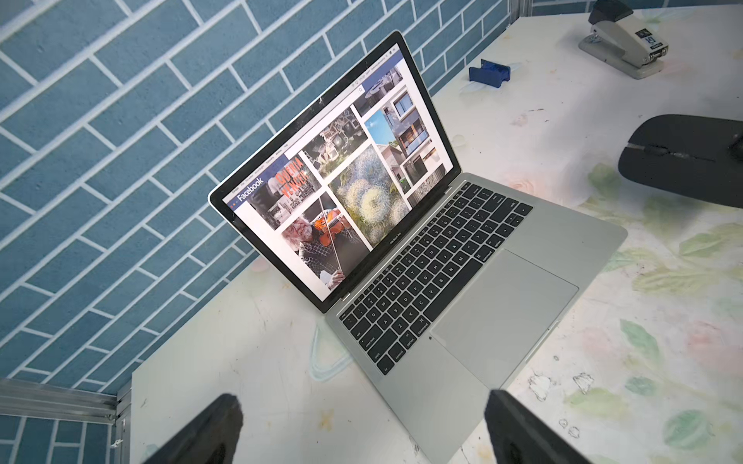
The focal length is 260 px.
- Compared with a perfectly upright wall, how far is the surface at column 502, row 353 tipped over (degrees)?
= 88
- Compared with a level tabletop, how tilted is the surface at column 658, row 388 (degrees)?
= 0
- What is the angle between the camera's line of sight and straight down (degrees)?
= 44
